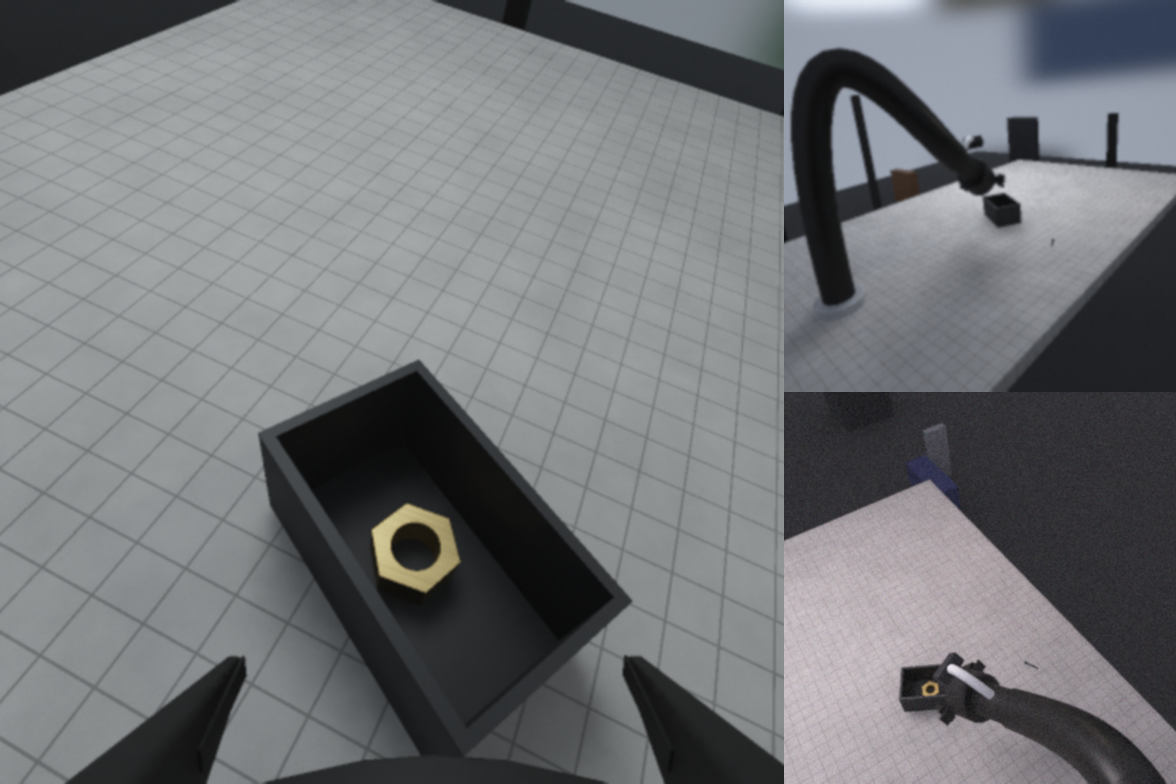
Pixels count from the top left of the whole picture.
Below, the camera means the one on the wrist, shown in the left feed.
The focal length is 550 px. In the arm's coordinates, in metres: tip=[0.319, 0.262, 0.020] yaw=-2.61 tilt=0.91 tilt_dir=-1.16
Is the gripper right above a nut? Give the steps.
Nut: pixel (421, 531)
Going straight down, the gripper lands at: (385, 734)
Offset right in the image ≈ 0.010 m
Offset up in the image ≈ 0.072 m
Image right, in the arm's axes = (cos(yaw), sin(yaw)) = (cos(-2.61), sin(-2.61)) = (-0.862, -0.507)
Image up, in the arm's axes = (-sin(yaw), cos(yaw)) = (0.507, -0.862)
Move = offset right × image right + offset up × image up = 0.010 × (-0.862, -0.507) + 0.072 × (0.507, -0.862) = (0.028, -0.067) m
Goal = tip + move = (0.319, 0.262) + (0.028, -0.067) = (0.347, 0.195) m
Length of the move = √(0.028² + (-0.067)²) = 0.073 m
Lined up (within 0.02 m)? 0.073 ≥ 0.02, so no
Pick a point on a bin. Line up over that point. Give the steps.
Bin: pixel (497, 541)
Going straight down, the gripper lands at: (385, 734)
Offset right in the image ≈ 0.041 m
Offset up in the image ≈ 0.068 m
Image right, in the arm's axes = (cos(yaw), sin(yaw)) = (cos(-2.61), sin(-2.61)) = (-0.862, -0.507)
Image up, in the arm's axes = (-sin(yaw), cos(yaw)) = (0.507, -0.862)
Move = offset right × image right + offset up × image up = 0.041 × (-0.862, -0.507) + 0.068 × (0.507, -0.862) = (-0.001, -0.079) m
Goal = tip + move = (0.319, 0.262) + (-0.001, -0.079) = (0.318, 0.183) m
Length of the move = √((-0.001)² + (-0.079)²) = 0.079 m
Lined up before moving (within 0.02 m)? 0.079 ≥ 0.02, so no
